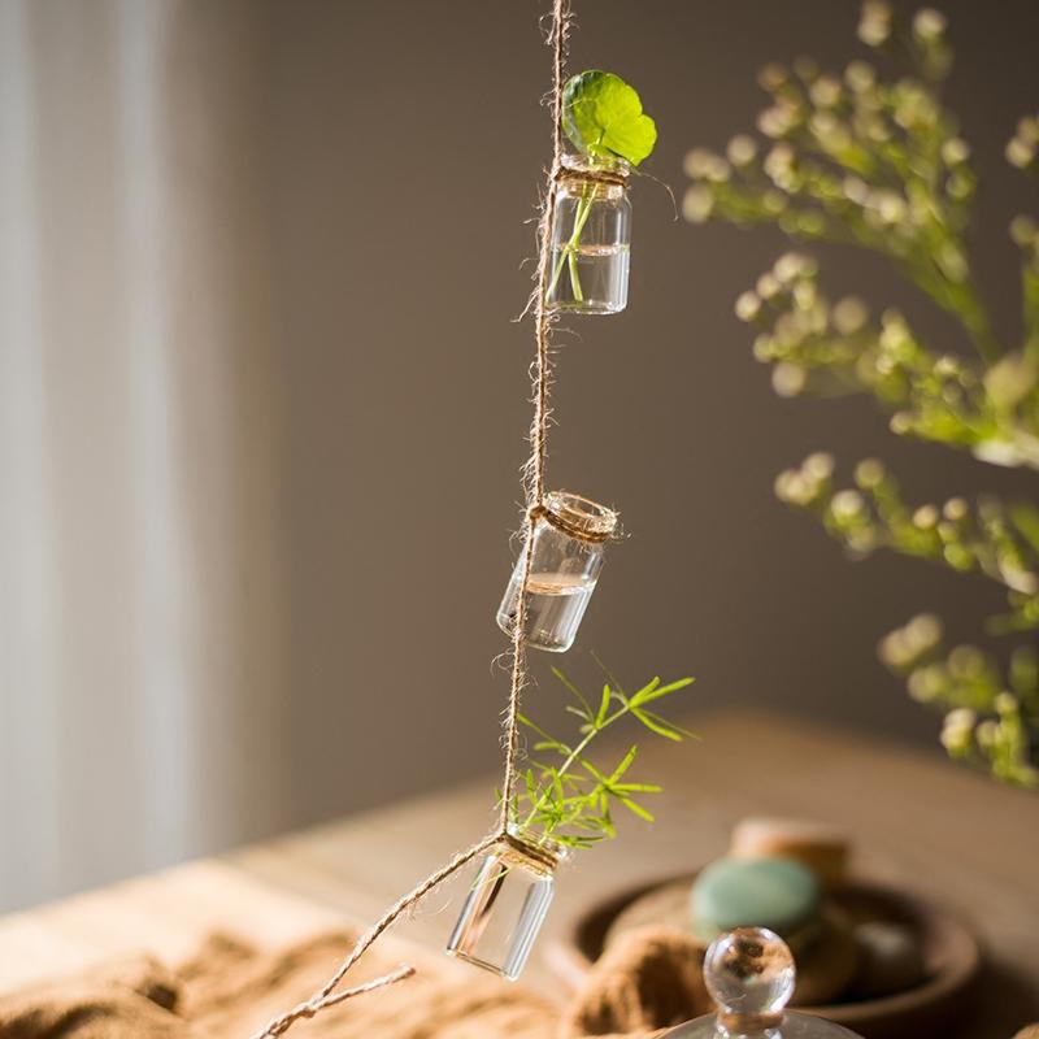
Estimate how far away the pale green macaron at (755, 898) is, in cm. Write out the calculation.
Opposite edges: (689, 898), (821, 895)
Real size ≈ 7.2 cm
Size in pixels = √((821 − 689)² + (898 − 895)²) = 132 px
Focal length ≈ 1420 px
Depth = focal length × real size ÷ size in pixels = 1420 × 7.2 ÷ 132 = 77.5 cm
